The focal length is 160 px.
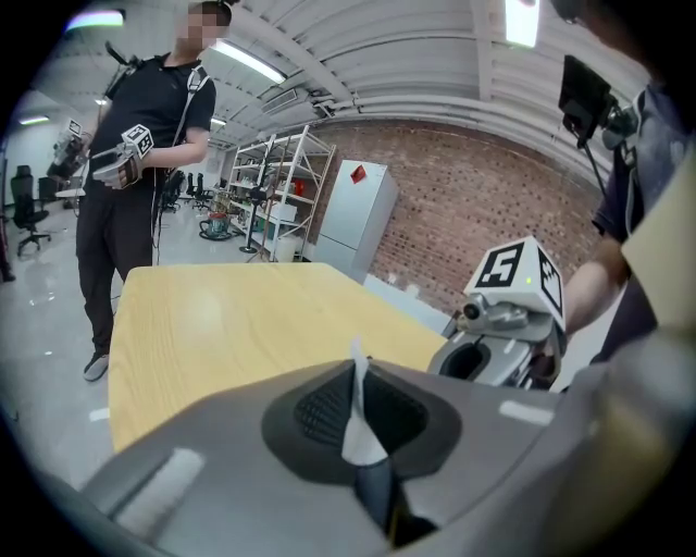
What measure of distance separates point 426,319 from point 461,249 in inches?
35.58

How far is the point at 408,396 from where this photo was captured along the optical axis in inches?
2.64

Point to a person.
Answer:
[140,162]

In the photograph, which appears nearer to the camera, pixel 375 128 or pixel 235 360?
pixel 235 360

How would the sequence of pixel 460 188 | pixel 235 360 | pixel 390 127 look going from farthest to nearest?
1. pixel 390 127
2. pixel 460 188
3. pixel 235 360

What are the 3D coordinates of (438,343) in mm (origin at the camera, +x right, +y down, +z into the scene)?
(229, 174, 393)

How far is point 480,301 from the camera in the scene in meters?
0.137

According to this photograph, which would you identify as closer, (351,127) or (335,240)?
(335,240)

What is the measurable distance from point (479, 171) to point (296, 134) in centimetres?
348.2

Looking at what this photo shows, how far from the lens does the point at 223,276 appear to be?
12.51 inches

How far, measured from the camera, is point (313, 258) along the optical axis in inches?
74.36

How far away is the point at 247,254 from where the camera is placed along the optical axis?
2.290 meters

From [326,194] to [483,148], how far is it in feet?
7.297

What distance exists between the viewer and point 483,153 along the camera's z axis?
125.8cm

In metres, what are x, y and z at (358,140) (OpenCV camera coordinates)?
(0.078, -2.071, 2.034)

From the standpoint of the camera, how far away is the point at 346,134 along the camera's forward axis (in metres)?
2.119

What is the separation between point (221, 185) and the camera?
4.081 metres

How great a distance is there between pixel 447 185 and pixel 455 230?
52.2 centimetres
